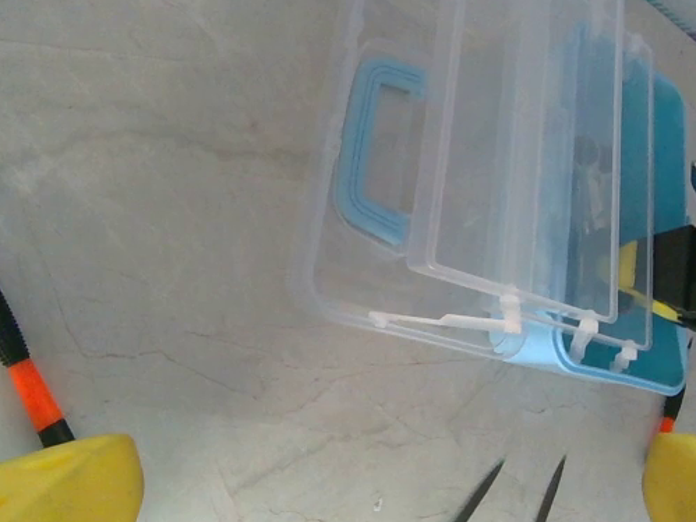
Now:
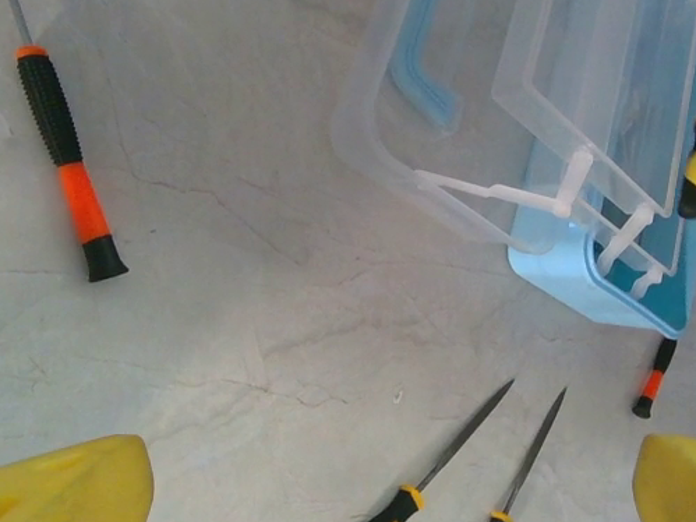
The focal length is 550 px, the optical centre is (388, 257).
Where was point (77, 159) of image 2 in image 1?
[24, 357]
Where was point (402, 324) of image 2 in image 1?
[372, 432]
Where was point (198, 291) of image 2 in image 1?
[158, 446]
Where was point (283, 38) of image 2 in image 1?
[214, 190]
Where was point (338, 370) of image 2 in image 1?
[310, 492]
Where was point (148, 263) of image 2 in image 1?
[106, 431]
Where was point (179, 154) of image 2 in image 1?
[124, 324]
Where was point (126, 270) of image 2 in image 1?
hidden
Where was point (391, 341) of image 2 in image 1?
[363, 451]
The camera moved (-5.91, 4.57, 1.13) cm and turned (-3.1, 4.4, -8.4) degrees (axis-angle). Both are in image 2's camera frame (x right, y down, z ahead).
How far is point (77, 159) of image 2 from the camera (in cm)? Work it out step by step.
Same point in image 1: (24, 357)
Lens distortion: small
Corrected for the turn = (24, 357) rotated by (3.1, -4.4, 8.4) degrees = (-47, 271)
Shift in x = -47 - 77 = -124 px
Pixels from centre = -47 - 388 = -435 px
Depth = (focal length * move right - pixels from centre * move ahead) / shift = (550 * (-5.91) - (-435) * 1.13) / (-124) = (-3250.5 - (-491.55)) / (-124) = -2758.95 / (-124) = 22.2 cm
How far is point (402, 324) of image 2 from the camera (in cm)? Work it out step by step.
Same point in image 1: (372, 432)
Lens distortion: small
Corrected for the turn = (372, 432) rotated by (3.1, -4.4, 8.4) degrees = (307, 394)
Shift in x = 307 - 402 = -95 px
Pixels from centre = 307 - 388 = -81 px
Depth = (focal length * move right - pixels from centre * move ahead) / shift = (550 * (-5.91) - (-81) * 1.13) / (-95) = (-3250.5 - (-91.53)) / (-95) = -3158.97 / (-95) = 33.3 cm
